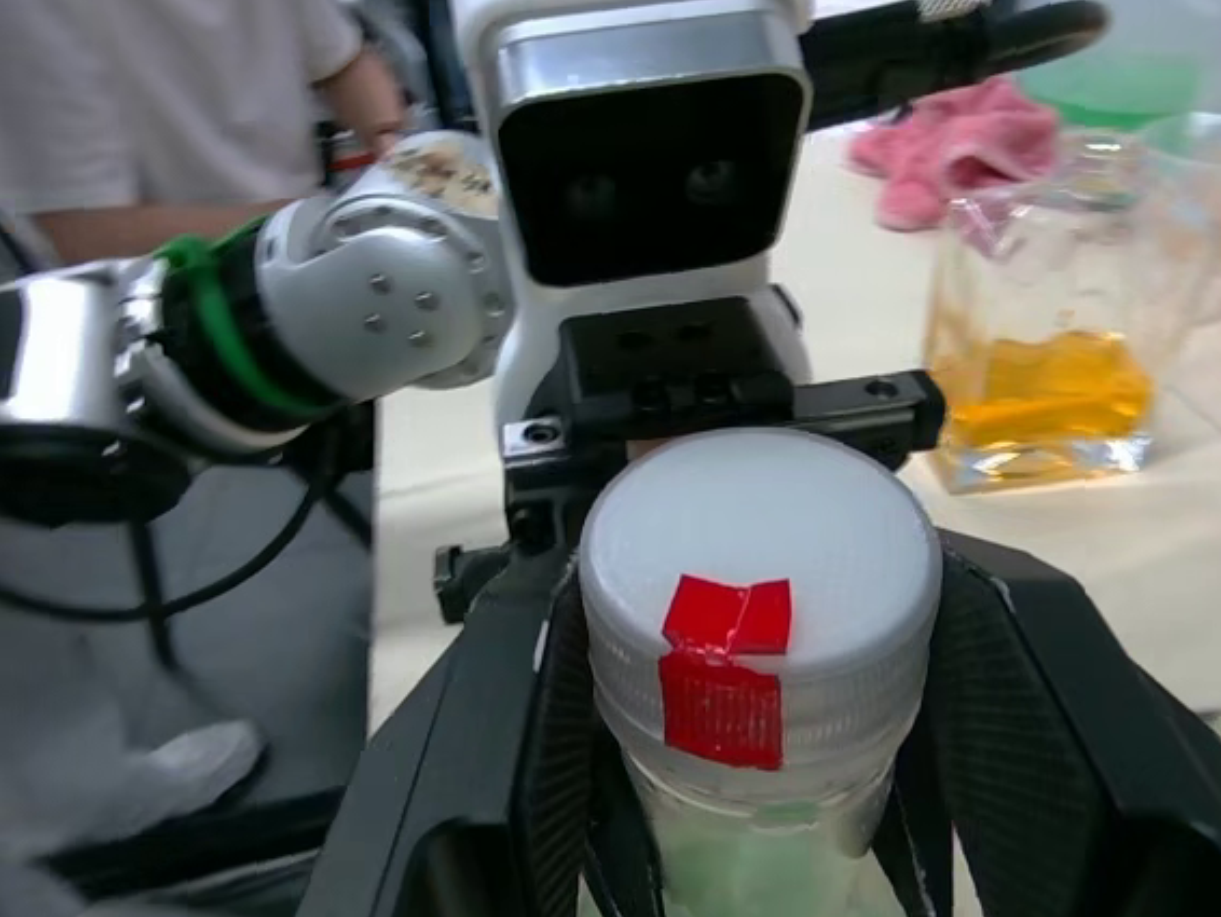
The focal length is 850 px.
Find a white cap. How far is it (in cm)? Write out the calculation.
Location: (725, 508)
Opposite edges: (760, 430), (760, 799)
Size in pixels = 799 - 430 = 369 px
True size ~ 3.9 cm
Depth = focal length * true size / size in pixels = 850 * 3.9 / 369 = 9.0 cm
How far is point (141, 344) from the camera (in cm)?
22.9
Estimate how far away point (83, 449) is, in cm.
23.5
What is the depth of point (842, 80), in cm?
12.3
